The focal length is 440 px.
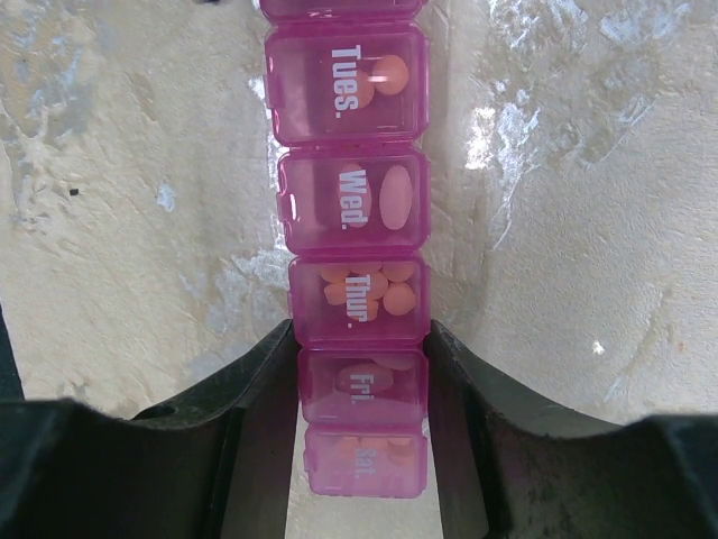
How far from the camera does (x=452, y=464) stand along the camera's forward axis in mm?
101

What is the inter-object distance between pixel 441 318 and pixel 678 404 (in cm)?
8.9

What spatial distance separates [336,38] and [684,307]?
0.134m

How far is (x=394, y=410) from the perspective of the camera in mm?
136

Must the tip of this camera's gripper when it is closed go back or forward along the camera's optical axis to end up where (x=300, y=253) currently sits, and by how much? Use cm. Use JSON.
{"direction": "back", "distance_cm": 2.7}

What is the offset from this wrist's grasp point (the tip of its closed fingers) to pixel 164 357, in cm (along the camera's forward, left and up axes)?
(1.6, 7.5, -1.3)

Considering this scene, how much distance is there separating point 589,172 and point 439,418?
0.085 metres

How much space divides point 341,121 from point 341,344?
2.44 inches

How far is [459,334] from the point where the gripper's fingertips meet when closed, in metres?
0.033

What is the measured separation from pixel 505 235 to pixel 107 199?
5.22 inches

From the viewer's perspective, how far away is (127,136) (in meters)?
0.141

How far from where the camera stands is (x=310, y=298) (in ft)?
0.414

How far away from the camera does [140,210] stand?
148mm

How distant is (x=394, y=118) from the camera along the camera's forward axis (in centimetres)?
11.0

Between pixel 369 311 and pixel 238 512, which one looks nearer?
pixel 238 512

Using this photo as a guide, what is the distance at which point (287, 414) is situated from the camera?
0.366 feet

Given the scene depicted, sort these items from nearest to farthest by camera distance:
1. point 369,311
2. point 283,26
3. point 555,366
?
1. point 283,26
2. point 369,311
3. point 555,366

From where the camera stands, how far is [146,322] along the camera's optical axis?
0.531 ft

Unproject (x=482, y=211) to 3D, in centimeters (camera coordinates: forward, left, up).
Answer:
(13.8, -3.6, 2.0)

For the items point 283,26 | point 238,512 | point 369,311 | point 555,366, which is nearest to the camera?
point 238,512

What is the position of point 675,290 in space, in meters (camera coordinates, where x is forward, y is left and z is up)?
(0.140, -0.098, -0.004)

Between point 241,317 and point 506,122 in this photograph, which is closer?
point 506,122

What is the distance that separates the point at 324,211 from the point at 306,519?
0.137m

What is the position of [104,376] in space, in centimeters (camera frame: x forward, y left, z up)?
(17.1, 10.3, -3.9)

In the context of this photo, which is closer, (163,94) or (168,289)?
(163,94)

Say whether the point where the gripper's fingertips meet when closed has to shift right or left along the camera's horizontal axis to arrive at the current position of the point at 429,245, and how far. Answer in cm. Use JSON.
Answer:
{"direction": "right", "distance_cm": 2.1}

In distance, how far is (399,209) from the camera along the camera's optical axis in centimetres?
11.7
